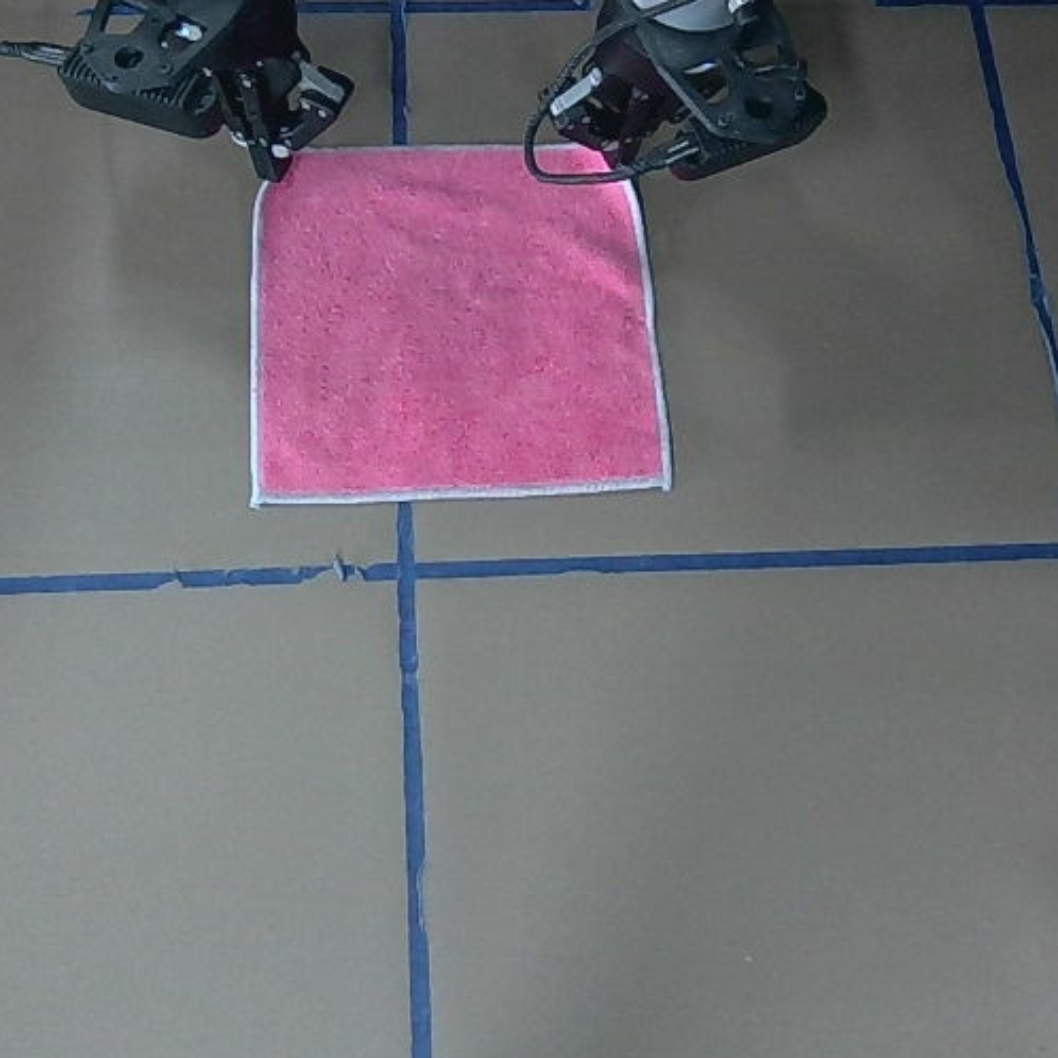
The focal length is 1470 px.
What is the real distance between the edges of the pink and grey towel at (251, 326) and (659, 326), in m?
0.25
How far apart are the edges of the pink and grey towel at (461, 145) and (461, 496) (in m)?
0.24
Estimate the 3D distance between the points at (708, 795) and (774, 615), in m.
0.11
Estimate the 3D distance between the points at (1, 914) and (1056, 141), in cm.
79.3
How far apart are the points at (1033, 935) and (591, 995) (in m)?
0.23
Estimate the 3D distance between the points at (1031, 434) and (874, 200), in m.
0.18
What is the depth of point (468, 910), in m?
0.76
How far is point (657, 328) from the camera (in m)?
0.90
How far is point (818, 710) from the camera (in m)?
0.81
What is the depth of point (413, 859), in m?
0.77
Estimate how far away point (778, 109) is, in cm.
74.6
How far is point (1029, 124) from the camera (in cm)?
97.7
